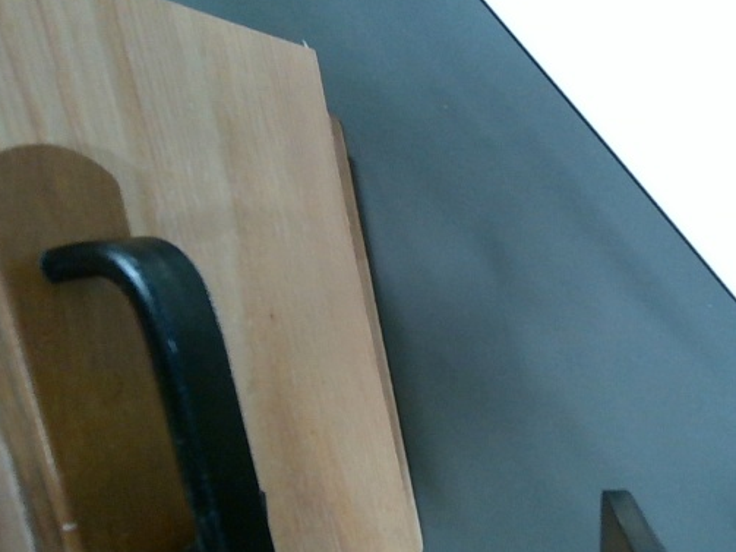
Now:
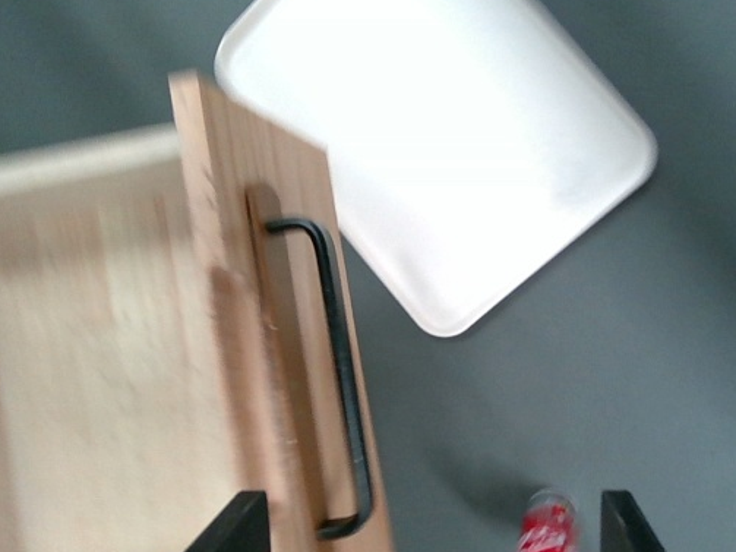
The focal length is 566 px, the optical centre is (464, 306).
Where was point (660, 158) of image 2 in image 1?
out of view
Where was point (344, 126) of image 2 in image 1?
out of view
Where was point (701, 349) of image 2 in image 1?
out of view
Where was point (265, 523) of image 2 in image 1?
on the gripper
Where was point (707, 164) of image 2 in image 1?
out of view
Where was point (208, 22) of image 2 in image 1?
out of view
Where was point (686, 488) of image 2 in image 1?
out of view
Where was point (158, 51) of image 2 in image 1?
out of view
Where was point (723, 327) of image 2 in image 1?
out of view
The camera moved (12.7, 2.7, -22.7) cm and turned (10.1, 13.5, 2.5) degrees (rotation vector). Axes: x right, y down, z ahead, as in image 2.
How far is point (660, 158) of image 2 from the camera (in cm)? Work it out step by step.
Same point in image 1: out of view, so can't triangulate
Depth by eye ≈ 51.5 cm
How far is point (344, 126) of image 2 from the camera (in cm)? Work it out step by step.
Same point in image 1: out of view, so can't triangulate
Depth by eye ≈ 56.7 cm
